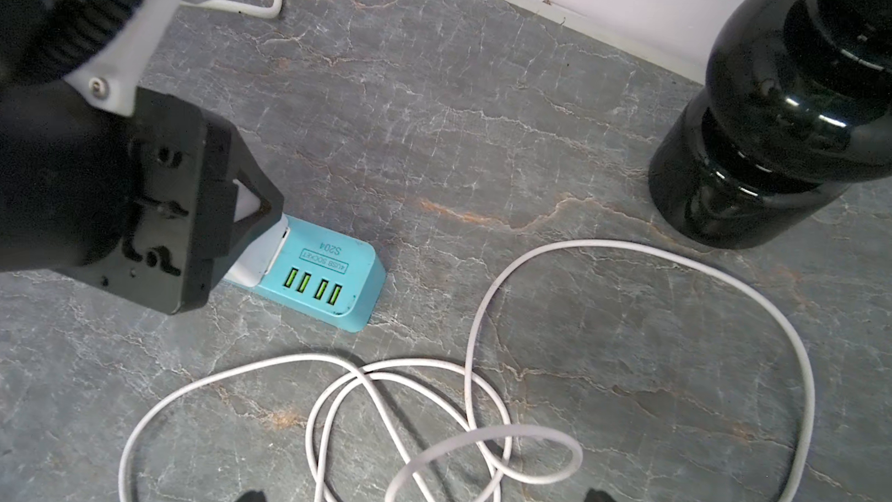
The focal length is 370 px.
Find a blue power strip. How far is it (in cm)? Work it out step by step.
Pixel: (324, 278)
Endpoints: (306, 313), (339, 233)
Size in pixels = √((339 - 306)² + (313 - 233)²) = 87 px
Real size ≈ 5.1 cm
Depth = focal length × real size / size in pixels = 370 × 5.1 / 87 = 21.7 cm
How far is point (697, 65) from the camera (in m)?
0.272
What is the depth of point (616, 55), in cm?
28.3
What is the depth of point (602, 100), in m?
0.272
